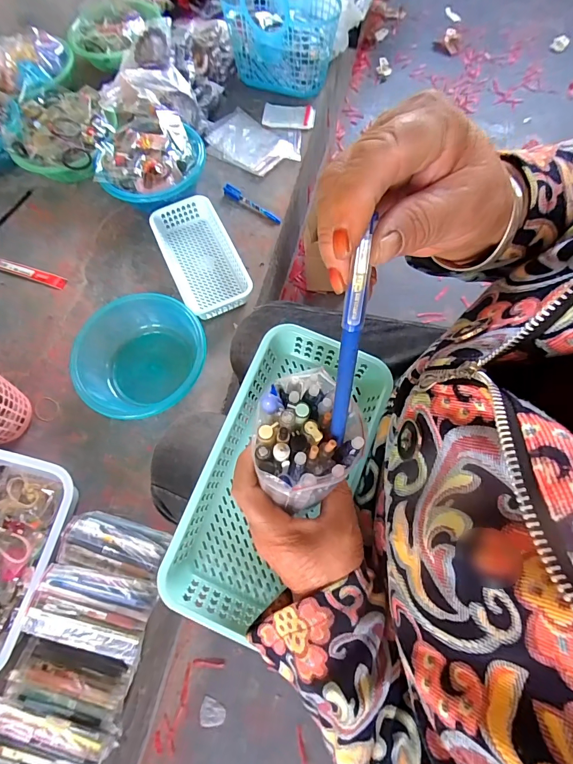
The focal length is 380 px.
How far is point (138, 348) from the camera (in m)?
0.62
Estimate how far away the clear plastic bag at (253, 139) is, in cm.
87.6
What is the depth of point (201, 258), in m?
0.73
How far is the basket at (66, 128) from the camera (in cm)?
85.7
